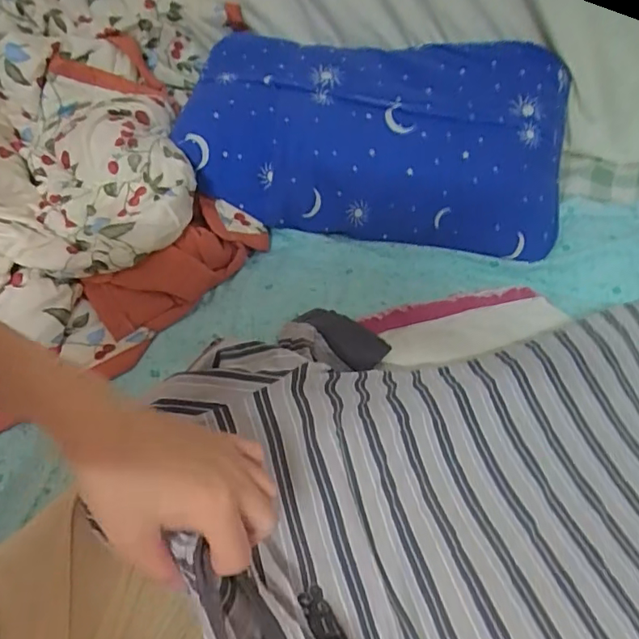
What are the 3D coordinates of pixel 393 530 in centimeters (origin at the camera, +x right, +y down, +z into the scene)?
(6.4, 18.1, 46.0)

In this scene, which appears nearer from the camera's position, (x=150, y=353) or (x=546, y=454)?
(x=546, y=454)

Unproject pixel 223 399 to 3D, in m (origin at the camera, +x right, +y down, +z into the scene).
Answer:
(-0.080, 0.067, 0.447)

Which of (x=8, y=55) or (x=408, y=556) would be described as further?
(x=8, y=55)

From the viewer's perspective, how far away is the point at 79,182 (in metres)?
0.744

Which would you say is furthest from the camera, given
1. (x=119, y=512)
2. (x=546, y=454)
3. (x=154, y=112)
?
(x=154, y=112)

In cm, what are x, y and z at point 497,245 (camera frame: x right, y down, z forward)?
(25.7, -10.7, 77.1)

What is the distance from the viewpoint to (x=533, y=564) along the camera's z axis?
441mm

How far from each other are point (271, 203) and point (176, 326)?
248 millimetres

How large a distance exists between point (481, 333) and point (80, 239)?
514 mm

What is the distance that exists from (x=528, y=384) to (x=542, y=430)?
0.158 ft

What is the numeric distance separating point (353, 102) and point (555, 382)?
51.6 centimetres

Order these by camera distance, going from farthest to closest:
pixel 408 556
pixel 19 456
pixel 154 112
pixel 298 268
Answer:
pixel 154 112
pixel 298 268
pixel 19 456
pixel 408 556

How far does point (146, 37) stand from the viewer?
92.7 centimetres

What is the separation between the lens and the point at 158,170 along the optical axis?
713 mm

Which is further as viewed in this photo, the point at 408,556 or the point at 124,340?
the point at 124,340

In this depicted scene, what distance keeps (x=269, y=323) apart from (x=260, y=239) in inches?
7.26

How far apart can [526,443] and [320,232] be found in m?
0.439

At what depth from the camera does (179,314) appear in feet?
2.273

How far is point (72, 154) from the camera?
2.485 ft

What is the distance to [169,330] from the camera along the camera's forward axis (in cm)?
68.2

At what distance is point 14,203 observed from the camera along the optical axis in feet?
2.320

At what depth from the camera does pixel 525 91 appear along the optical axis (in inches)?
31.55
